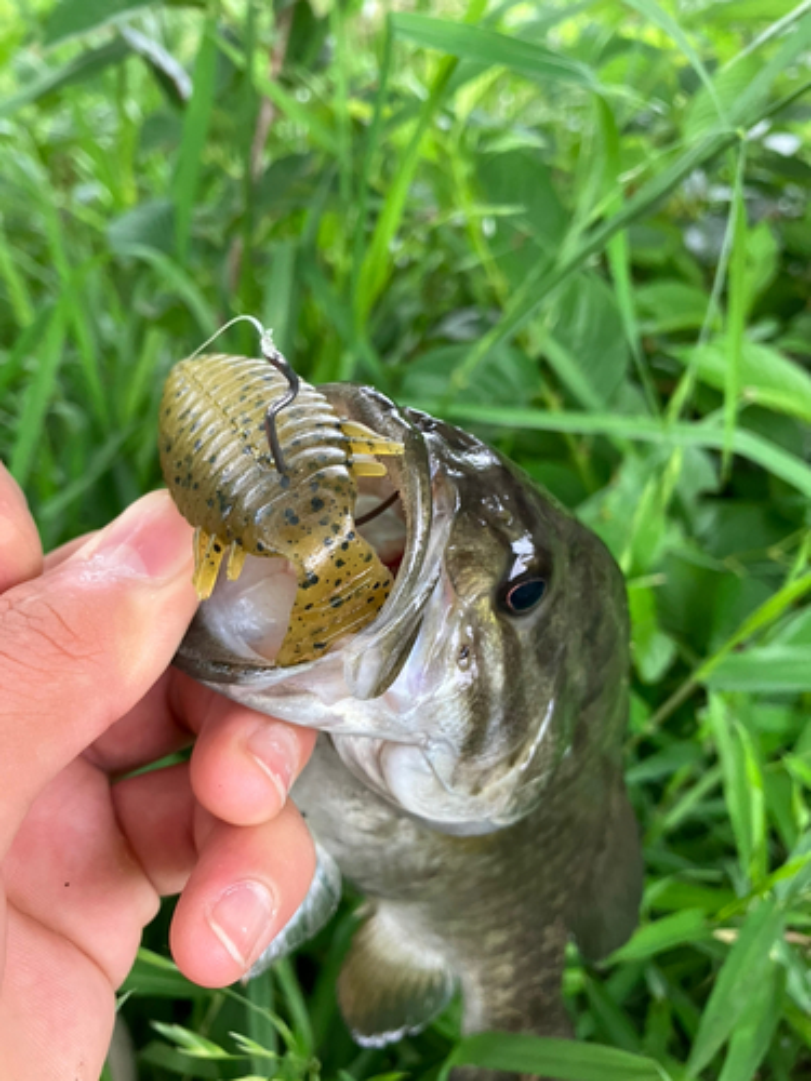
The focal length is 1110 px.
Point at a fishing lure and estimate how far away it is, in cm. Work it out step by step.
Position in the image: (273, 489)
Edge pixels: (204, 355), (355, 632)
Span in the image = sqrt((355 - 204)^2 + (632 - 355)^2) = 315 px
Actual span ≈ 5.3 cm
Distance = focal length * actual span / span in the image = 1110 * 5.3 / 315 = 18.7 cm
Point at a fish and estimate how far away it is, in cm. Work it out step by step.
Position in the image: (448, 733)
Edge pixels: (383, 396), (494, 1077)
Span in the image = sqrt((494 - 383)^2 + (1077 - 396)^2) = 690 px
Actual span ≈ 14.7 cm
Distance = focal length * actual span / span in the image = 1110 * 14.7 / 690 = 23.6 cm
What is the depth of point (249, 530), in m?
0.182
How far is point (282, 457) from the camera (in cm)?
17.9
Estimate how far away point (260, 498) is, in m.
0.181
